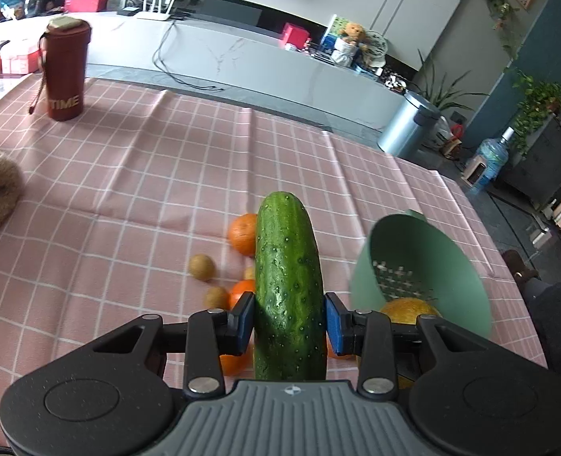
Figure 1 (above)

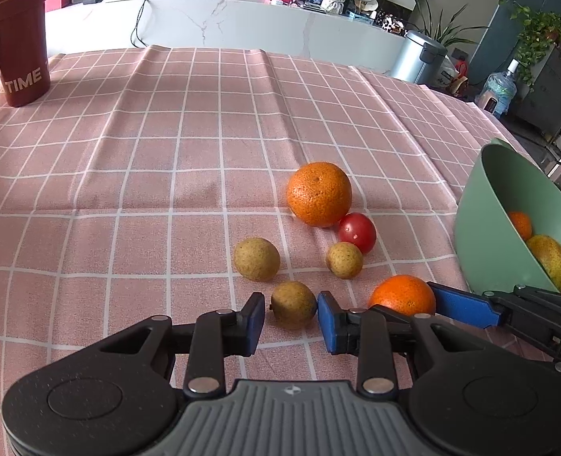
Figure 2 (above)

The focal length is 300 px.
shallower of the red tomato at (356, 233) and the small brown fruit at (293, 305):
The small brown fruit
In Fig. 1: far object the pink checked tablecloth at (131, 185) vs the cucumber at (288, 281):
The pink checked tablecloth
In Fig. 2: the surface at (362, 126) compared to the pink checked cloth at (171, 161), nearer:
The pink checked cloth at (171, 161)
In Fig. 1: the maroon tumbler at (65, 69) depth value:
30.7 centimetres
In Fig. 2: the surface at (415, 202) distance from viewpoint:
26.0 centimetres
